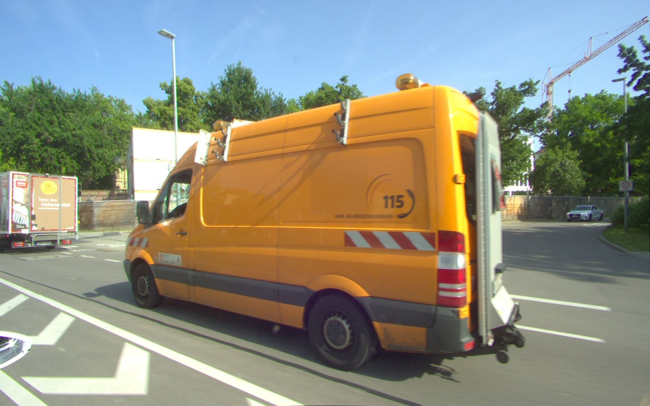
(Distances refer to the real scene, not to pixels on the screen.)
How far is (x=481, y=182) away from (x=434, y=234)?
0.53m

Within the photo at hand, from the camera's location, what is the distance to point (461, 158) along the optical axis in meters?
2.62

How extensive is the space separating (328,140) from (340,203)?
2.06 ft

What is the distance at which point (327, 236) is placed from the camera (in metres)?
3.20

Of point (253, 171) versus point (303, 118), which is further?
point (253, 171)

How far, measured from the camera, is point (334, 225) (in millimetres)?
3215

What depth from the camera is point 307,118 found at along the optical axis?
11.7ft

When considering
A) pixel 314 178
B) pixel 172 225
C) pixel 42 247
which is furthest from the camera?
pixel 42 247

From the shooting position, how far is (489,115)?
3001mm

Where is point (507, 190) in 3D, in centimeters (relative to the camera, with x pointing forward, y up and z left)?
(250, 14, -137)

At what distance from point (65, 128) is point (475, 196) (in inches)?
1838

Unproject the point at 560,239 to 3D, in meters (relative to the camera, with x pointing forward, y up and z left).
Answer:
(16.64, -1.45, -11.78)

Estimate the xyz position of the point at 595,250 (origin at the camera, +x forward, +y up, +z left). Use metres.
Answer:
(12.57, -1.51, -10.22)

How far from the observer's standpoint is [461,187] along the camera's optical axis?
102 inches

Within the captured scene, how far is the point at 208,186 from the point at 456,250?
10.3ft

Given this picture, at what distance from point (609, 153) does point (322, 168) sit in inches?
2355

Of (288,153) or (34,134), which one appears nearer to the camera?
(288,153)

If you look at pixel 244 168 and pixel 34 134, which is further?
pixel 34 134

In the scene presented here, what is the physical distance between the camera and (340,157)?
323cm

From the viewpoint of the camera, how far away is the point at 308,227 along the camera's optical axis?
3396mm

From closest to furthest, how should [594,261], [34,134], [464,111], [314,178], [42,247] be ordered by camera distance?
[464,111] < [314,178] < [594,261] < [42,247] < [34,134]

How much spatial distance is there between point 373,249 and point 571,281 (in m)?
6.47

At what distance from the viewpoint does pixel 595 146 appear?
1844 inches
